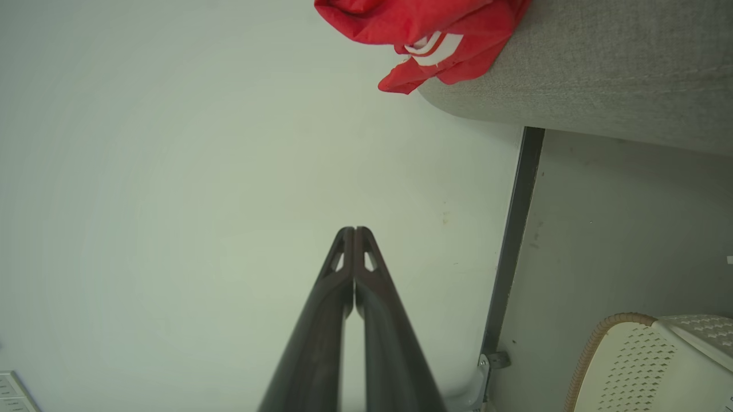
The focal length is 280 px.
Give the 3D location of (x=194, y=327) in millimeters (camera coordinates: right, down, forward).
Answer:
(-425, 247, 680)

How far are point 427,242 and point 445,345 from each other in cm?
36.8

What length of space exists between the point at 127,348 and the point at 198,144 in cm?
56.0

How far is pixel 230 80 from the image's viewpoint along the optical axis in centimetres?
47.6

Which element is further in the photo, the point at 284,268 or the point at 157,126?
the point at 284,268

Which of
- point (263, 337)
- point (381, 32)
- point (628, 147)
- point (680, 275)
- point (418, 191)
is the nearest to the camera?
point (381, 32)

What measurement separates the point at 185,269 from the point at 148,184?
0.197 metres

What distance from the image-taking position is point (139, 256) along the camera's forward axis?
1.906 ft

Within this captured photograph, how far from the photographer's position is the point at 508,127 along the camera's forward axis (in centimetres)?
57.3

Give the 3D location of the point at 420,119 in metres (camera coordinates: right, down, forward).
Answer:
(0.102, -0.209, 0.547)

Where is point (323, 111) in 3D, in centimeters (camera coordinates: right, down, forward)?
(-8.1, -21.5, 52.0)

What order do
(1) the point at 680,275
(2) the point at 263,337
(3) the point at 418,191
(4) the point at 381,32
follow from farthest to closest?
(2) the point at 263,337, (3) the point at 418,191, (1) the point at 680,275, (4) the point at 381,32

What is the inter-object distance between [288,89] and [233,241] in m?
0.330

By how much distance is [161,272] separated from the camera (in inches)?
23.76

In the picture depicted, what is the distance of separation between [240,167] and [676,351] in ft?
2.462

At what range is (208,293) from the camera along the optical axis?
0.647m

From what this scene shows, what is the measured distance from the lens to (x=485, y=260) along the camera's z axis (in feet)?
2.355

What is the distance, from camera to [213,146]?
20.46 inches

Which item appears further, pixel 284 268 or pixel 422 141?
pixel 284 268

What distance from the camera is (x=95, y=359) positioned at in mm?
670

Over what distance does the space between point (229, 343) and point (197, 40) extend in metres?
0.667

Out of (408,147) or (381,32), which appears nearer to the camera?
(381,32)

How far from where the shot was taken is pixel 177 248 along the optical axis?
1.934 ft
